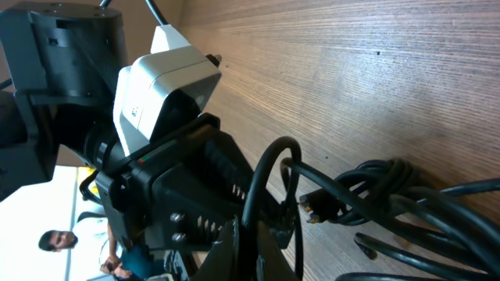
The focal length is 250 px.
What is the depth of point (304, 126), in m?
0.303
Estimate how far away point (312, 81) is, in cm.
29.8
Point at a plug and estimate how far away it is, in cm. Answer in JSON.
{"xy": [320, 203], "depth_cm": 20.9}
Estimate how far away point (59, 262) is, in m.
2.281
